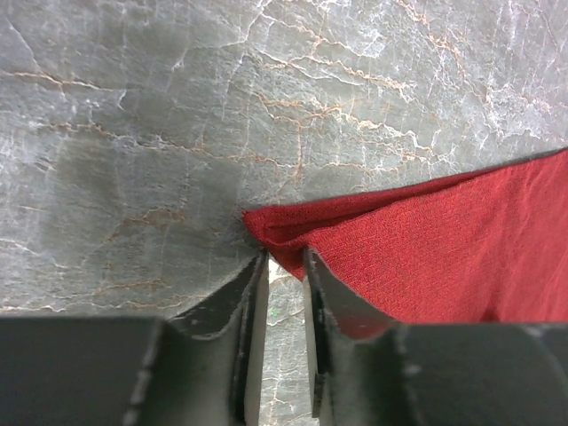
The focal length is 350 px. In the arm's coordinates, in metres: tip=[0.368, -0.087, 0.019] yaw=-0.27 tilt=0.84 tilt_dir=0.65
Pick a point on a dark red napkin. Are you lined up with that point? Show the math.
Dark red napkin: pixel (468, 248)
Going straight down, the gripper lands at: (279, 254)
Gap right in the picture ≈ 0.160 m
Gap up in the picture ≈ -0.030 m
Picture right, in the arm's axes = (cos(yaw), sin(yaw)) = (cos(-0.27), sin(-0.27)) = (0.964, -0.267)
Picture up, in the arm's axes = (-sin(yaw), cos(yaw)) = (0.267, 0.964)
Move = gap right × picture right + gap up × picture up = 0.160 × (0.964, -0.267) + (-0.030) × (0.267, 0.964) = (0.146, -0.072) m
Goal = tip + move = (0.368, -0.087) + (0.146, -0.072) = (0.514, -0.159) m
Length of the move = √(0.146² + (-0.072)²) = 0.163 m
Lined up (within 0.02 m)? 0.163 ≥ 0.02, so no
